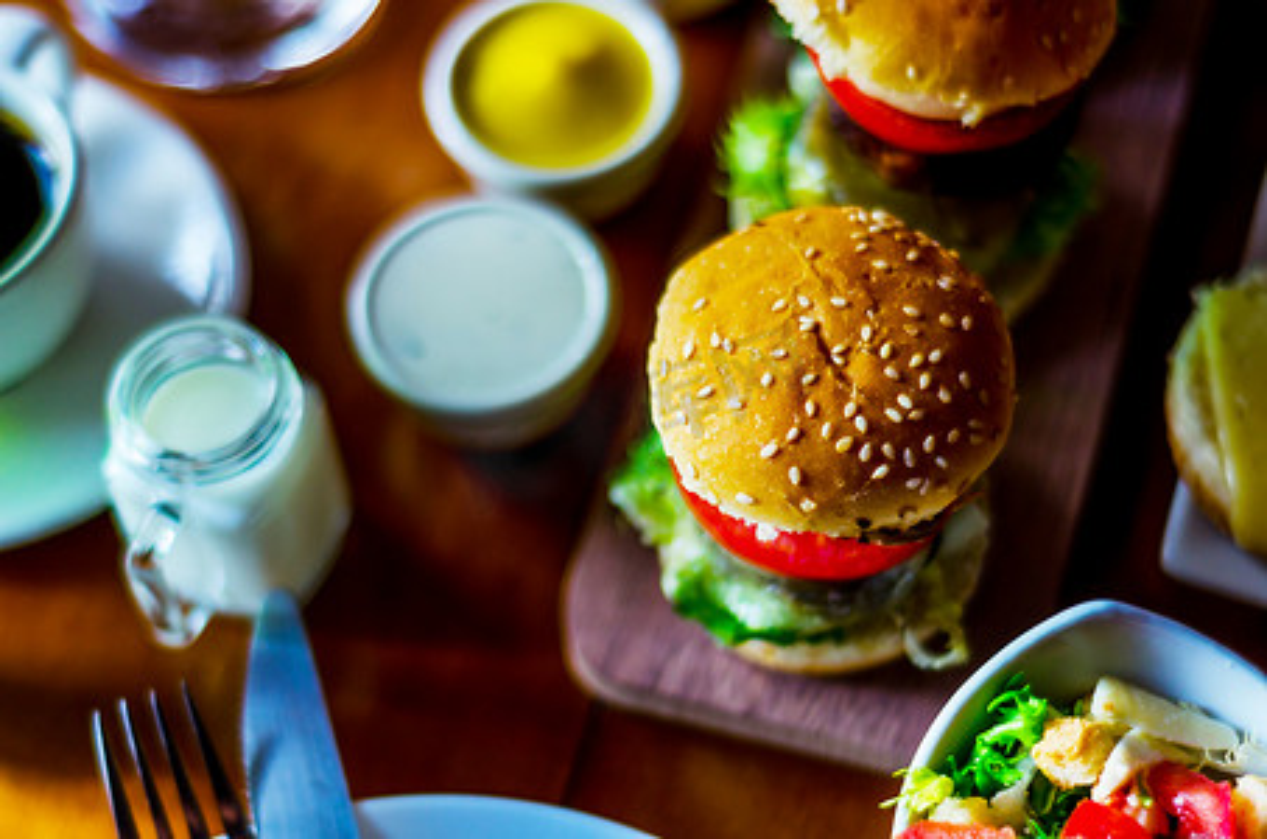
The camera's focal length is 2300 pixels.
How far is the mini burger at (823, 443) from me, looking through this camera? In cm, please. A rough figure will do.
45 cm.
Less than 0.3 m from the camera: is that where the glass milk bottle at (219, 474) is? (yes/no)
No.
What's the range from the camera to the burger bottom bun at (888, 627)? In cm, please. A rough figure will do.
I'd say 51 cm.
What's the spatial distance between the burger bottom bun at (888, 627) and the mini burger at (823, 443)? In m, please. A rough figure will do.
About 0.07 m, straight-line.
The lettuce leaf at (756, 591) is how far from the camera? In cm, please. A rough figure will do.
It's roughly 51 cm from the lens.
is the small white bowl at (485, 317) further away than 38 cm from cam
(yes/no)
Yes.
